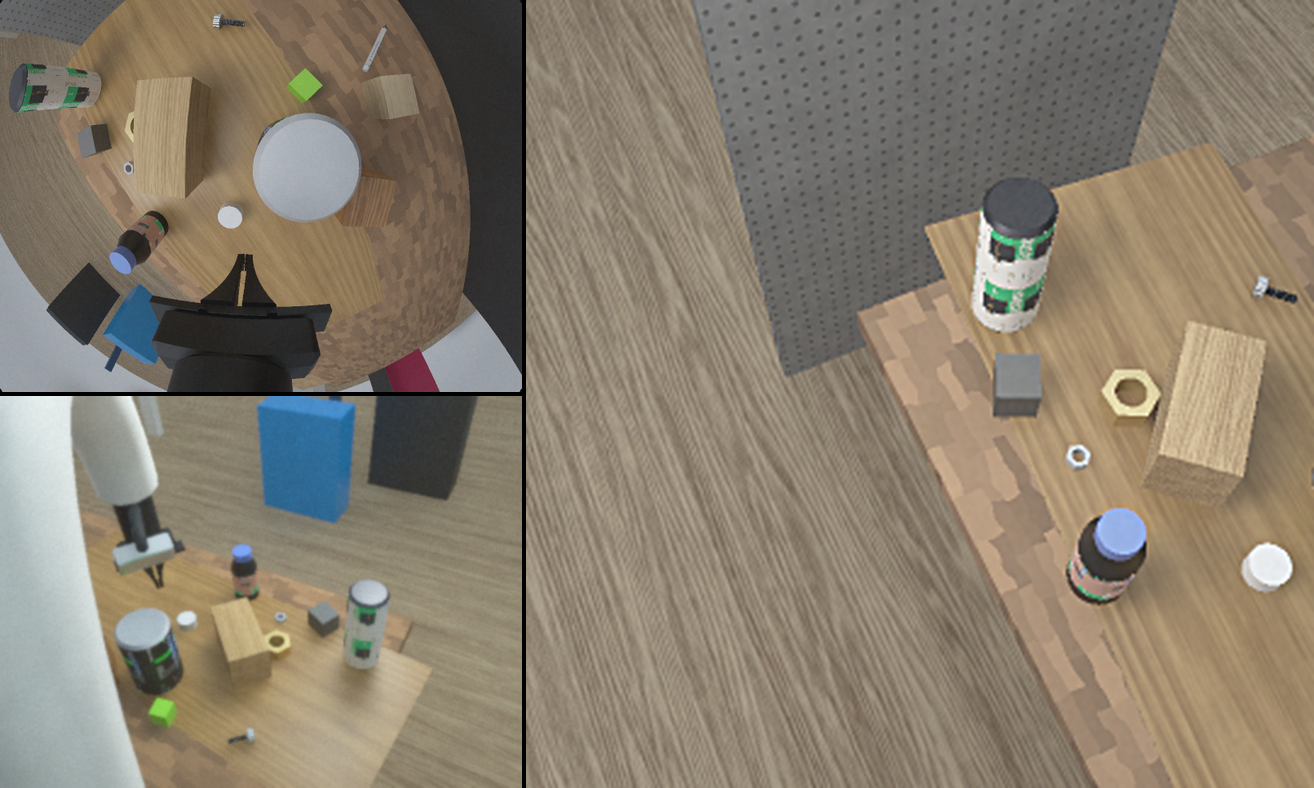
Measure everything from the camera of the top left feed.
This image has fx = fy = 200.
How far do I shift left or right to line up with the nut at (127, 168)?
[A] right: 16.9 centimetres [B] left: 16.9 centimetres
B
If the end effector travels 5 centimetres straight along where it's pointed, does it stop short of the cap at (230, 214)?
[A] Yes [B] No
A
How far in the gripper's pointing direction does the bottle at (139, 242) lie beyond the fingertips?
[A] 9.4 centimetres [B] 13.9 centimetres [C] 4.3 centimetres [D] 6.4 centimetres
C
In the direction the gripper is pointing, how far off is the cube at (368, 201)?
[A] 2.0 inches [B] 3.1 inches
A
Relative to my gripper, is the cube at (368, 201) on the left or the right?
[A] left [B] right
B
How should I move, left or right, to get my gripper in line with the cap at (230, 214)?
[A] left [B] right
A
